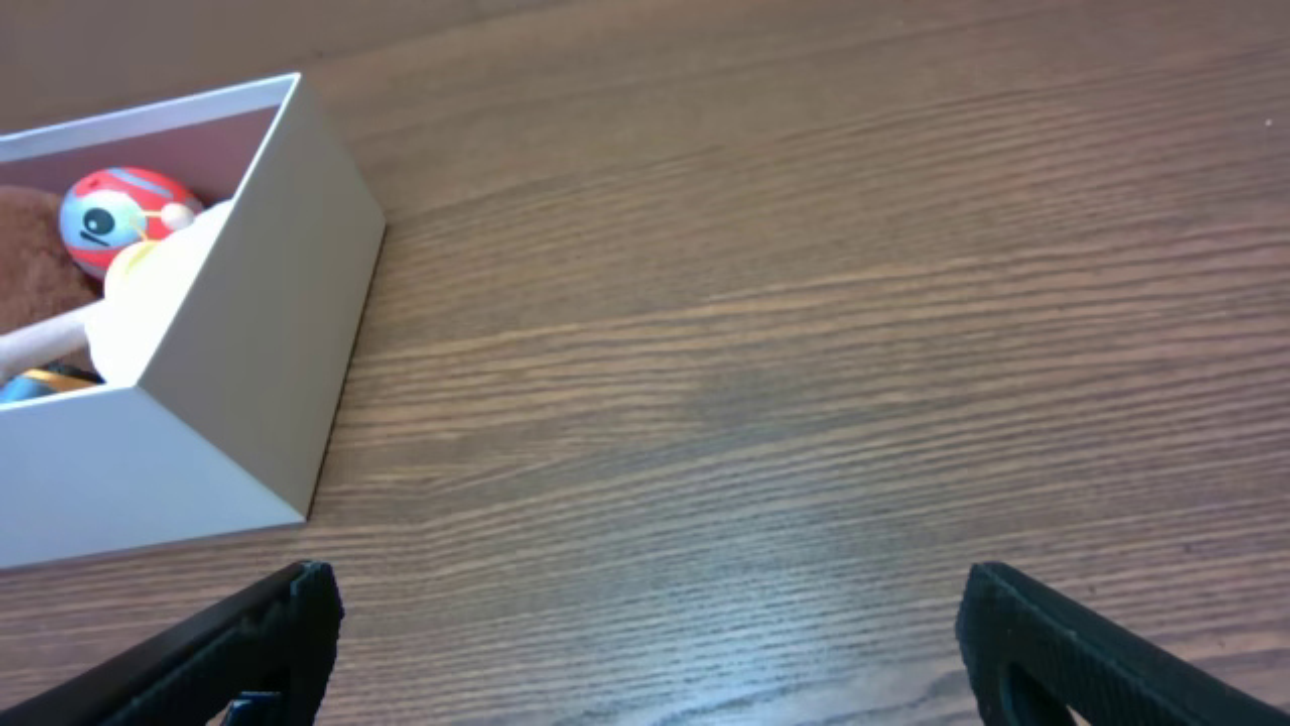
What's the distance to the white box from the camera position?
Approx. 21.8 centimeters.

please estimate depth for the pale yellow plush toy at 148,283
Approx. 26.1 centimeters.

